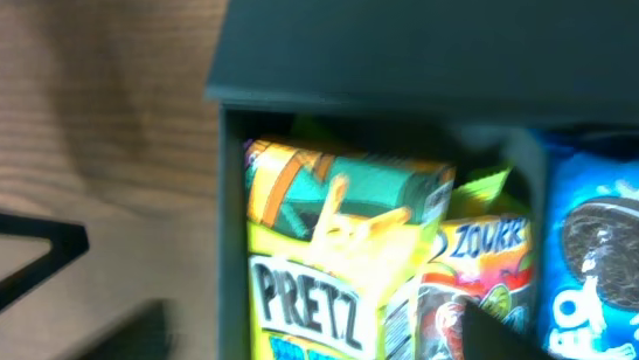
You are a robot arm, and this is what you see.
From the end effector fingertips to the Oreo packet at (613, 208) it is 13.0 centimeters.
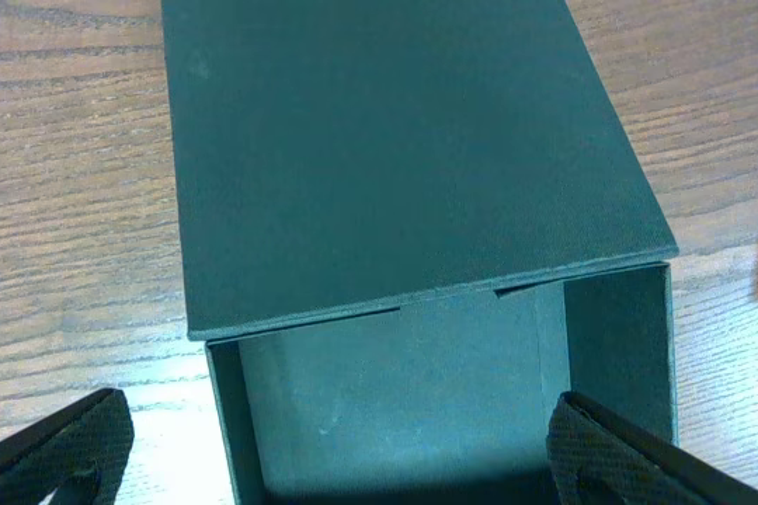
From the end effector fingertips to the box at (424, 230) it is 10.5 centimeters.
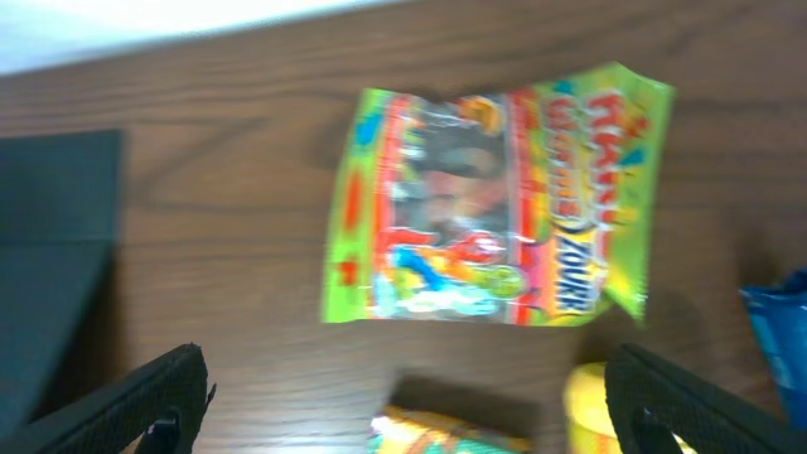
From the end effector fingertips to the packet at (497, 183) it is 14.3 centimeters.
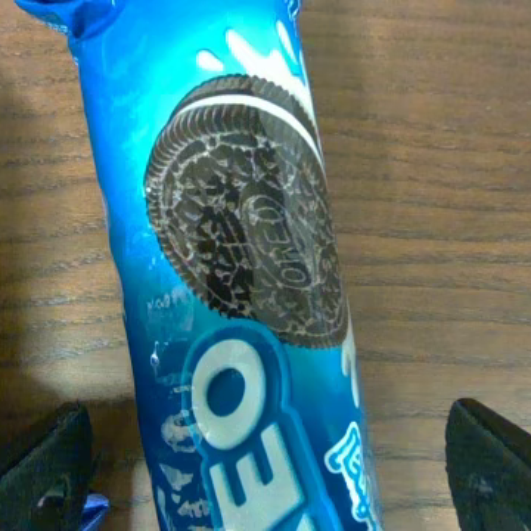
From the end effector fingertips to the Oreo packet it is 6.4 centimeters.
